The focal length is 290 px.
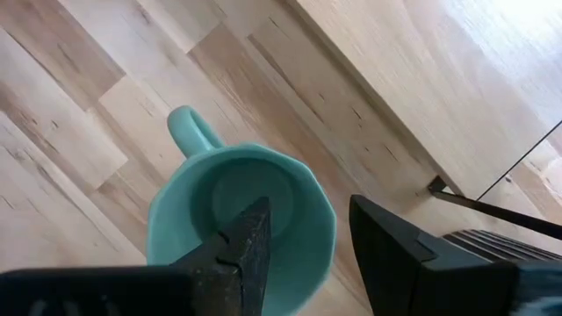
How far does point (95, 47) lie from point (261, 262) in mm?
228

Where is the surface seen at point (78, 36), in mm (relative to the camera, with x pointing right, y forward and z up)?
(-160, 216, 94)

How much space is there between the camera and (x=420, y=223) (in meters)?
0.239

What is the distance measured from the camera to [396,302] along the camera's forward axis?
0.071m

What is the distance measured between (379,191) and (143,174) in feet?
0.624

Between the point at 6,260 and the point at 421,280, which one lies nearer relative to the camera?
the point at 421,280

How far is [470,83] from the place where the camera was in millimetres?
188

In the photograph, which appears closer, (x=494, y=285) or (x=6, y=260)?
(x=494, y=285)

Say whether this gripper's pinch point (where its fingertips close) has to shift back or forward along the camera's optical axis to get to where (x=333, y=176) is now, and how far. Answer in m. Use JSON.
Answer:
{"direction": "forward", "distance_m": 0.124}

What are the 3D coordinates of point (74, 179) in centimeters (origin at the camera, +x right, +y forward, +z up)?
(-16.7, 22.0, -1.6)

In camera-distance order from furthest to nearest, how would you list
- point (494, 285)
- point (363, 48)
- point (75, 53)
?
point (75, 53) → point (363, 48) → point (494, 285)

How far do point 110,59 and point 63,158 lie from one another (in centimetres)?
8.5

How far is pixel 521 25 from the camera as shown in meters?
0.188

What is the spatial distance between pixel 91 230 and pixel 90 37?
150 millimetres

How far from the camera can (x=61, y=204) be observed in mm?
221

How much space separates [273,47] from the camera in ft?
0.740

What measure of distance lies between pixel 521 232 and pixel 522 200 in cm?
2.7

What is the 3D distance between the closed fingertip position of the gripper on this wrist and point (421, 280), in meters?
0.053

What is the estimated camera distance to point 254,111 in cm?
22.7

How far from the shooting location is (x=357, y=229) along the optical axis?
0.306ft

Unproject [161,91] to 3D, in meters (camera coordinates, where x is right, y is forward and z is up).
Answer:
(-0.099, 0.222, 0.053)

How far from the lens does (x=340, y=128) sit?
231mm

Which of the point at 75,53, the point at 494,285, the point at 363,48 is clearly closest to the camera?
the point at 494,285

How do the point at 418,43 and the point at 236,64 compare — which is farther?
the point at 236,64

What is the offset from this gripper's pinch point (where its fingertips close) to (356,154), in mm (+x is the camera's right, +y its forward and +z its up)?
(45, 124, 22)

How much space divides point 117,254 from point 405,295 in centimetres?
23.2

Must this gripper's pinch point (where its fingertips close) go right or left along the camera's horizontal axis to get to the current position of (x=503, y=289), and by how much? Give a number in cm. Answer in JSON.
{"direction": "right", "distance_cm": 2.0}
